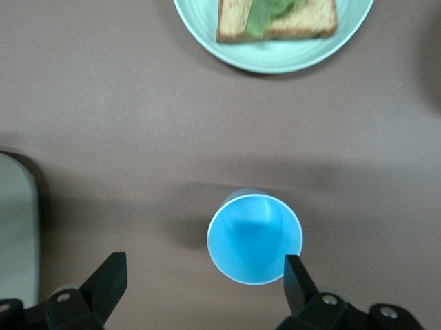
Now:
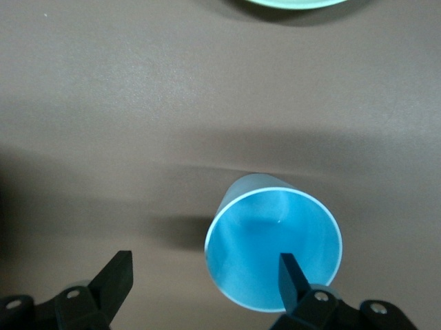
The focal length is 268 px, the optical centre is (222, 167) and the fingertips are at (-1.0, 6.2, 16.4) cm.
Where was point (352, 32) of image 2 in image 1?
[315, 86]
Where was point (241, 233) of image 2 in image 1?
[235, 234]
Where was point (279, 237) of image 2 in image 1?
[264, 236]
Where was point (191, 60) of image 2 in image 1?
[198, 104]
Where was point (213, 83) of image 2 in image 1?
[214, 121]
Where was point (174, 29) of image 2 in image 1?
[186, 83]
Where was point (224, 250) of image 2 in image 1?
[221, 243]
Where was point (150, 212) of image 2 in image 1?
[164, 217]
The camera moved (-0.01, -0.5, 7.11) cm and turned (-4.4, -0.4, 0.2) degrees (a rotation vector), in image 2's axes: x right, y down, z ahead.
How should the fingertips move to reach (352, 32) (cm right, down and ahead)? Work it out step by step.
Match in image 1: (315, 86)
Lens distortion: small
With the camera's turn undone = (315, 86) rotated by (4.4, 0.4, -0.2) degrees = (319, 62)
Disparity in x = 319 - 352 = -33 px
Pixels from centre = 319 - 222 = 97 px
Depth = (focal length * move right - pixels from centre * move ahead) / disparity = (268 * (-0.01) - 97 * 7.11) / (-33) = (-2.68 - 689.67) / (-33) = -692.35 / (-33) = 21.0 cm
Right of the camera ~ 10.3 cm
Down from the camera ~ -10.8 cm
From the fingertips = (right, down, depth) - fingertips = (10.3, -10.8, 21.0) - (-1.0, 6.2, 16.4) = (11.3, -17.0, 4.6) cm
Between the fingers? no
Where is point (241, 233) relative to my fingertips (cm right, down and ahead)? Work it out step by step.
Match in image 1: (235, 234)
Lens distortion: small
With the camera's turn undone = (235, 234) rotated by (4.4, 0.4, -0.2) degrees = (237, 212)
Disparity in y = 212 - 233 = -21 px
Pixels from centre = 212 - 167 = 45 px
Depth = (focal length * move down - pixels from centre * move ahead) / disparity = (268 * (-0.5) - 45 * 7.11) / (-21) = (-134 - 319.95) / (-21) = -453.95 / (-21) = 21.6 cm
Right of the camera = (x - centre x) * depth / focal length = (241 - 222) * 21.6 / 268 = 1.5 cm
Down from the camera = (y - centre y) * depth / focal length = (233 - 167) * 21.6 / 268 = 5.3 cm
From the fingertips = (right, down, depth) - fingertips = (1.5, 5.3, 21.6) - (-1.0, 6.2, 16.4) = (2.5, -0.9, 5.2) cm
Between the fingers? no
